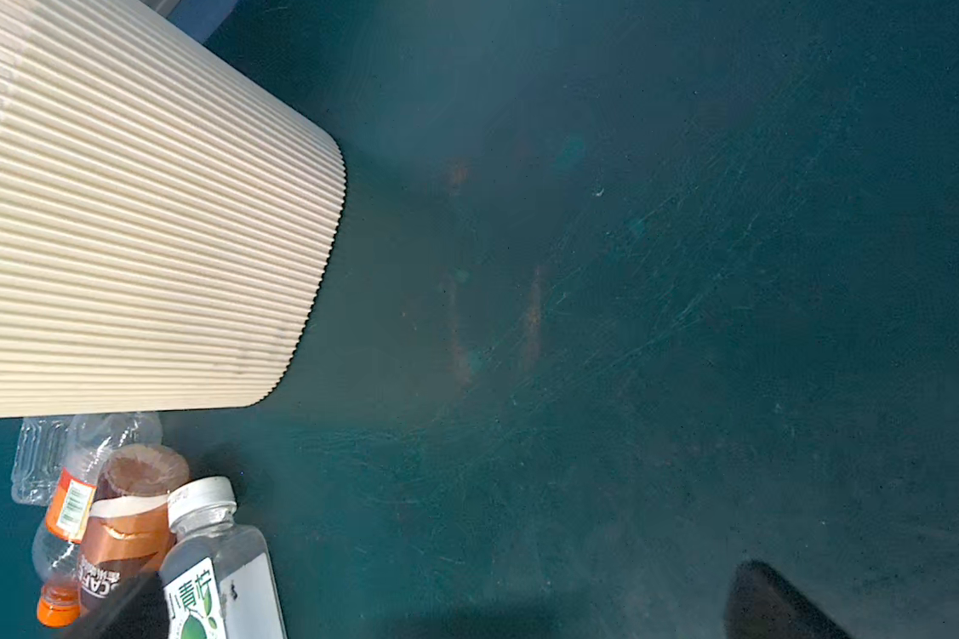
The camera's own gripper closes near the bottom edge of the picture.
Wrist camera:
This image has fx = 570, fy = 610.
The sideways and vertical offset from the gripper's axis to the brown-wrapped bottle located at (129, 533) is 18.8 centimeters to the left and 21.7 centimeters down.
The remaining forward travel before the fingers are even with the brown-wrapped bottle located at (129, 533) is 19.6 centimeters.
